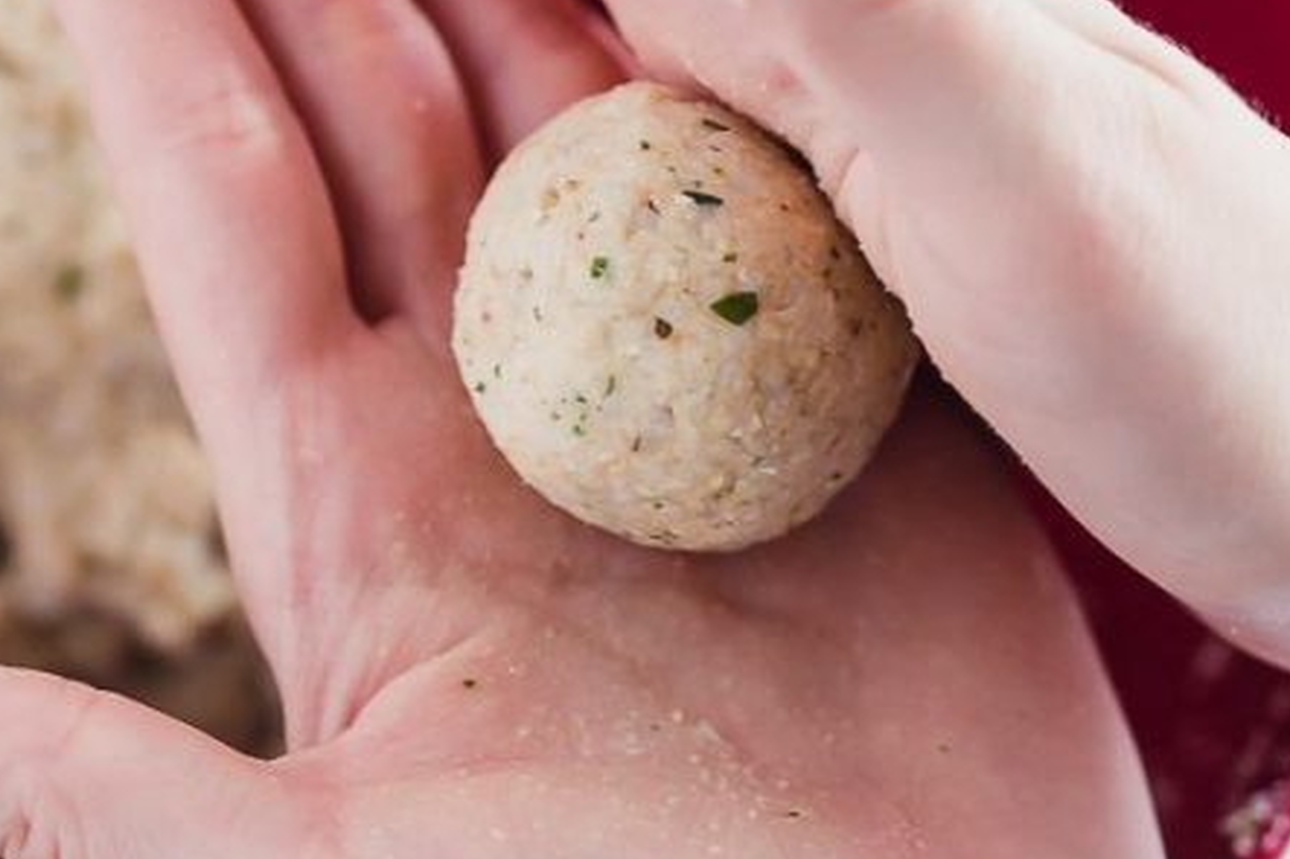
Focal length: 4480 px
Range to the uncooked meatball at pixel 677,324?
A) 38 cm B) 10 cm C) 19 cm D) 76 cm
A
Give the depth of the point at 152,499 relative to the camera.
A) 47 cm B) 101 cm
A
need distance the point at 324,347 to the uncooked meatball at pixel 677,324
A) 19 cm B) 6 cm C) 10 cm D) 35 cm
B
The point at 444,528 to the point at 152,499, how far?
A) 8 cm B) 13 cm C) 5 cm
C
